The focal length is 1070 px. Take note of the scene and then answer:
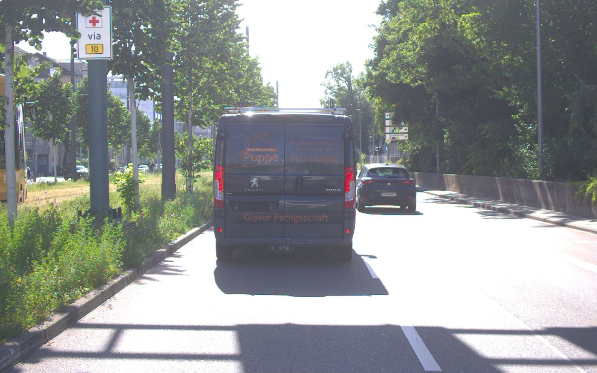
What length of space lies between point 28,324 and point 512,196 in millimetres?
30411

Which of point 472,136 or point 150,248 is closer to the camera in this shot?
point 150,248

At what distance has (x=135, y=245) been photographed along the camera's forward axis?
1378 cm

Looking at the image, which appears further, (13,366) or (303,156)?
(303,156)

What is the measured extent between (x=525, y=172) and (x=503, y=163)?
9030 millimetres

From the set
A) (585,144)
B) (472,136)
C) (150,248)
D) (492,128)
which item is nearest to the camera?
(150,248)

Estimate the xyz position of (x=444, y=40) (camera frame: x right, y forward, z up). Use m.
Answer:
(6.88, 49.50, 6.55)

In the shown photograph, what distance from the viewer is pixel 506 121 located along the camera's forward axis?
1750 inches

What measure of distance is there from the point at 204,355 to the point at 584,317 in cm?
406

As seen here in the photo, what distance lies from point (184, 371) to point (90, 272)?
12.0ft

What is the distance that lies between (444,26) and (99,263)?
3810cm

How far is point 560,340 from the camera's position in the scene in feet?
29.6

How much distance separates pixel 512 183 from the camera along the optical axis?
122 feet

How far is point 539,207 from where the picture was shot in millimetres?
30855

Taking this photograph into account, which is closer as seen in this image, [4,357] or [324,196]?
[4,357]

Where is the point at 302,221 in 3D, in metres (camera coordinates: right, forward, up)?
(0.08, 14.48, -0.52)

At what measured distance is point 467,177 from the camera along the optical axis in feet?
159

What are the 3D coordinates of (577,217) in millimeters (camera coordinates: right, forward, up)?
(6790, 25738, -826)

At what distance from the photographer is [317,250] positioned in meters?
14.8

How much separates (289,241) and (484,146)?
34025 mm

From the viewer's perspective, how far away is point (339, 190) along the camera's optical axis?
1426 cm

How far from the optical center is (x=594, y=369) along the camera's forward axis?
25.5 ft

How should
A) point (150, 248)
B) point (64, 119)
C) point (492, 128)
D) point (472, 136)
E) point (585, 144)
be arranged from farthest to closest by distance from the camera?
point (64, 119), point (472, 136), point (492, 128), point (585, 144), point (150, 248)
